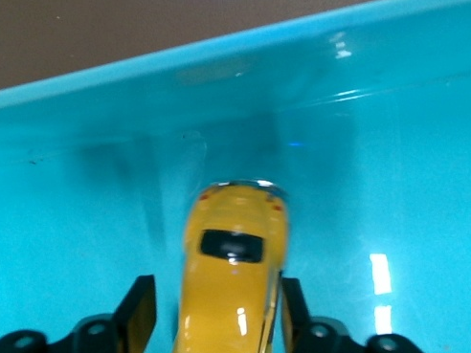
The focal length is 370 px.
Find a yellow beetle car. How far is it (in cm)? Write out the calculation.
Position in the image: (236, 231)
Opposite edges: (183, 281), (277, 292)
Size in the image = √((277 − 183)² + (292 − 281)²) = 95 px
Actual size ≈ 3.7 cm
Depth = focal length × actual size / size in the image = 370 × 3.7 / 95 = 14.4 cm
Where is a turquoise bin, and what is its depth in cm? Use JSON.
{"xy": [393, 112], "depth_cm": 16.7}
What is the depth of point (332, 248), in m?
0.178
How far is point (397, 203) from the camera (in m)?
0.171
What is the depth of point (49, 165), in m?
0.198
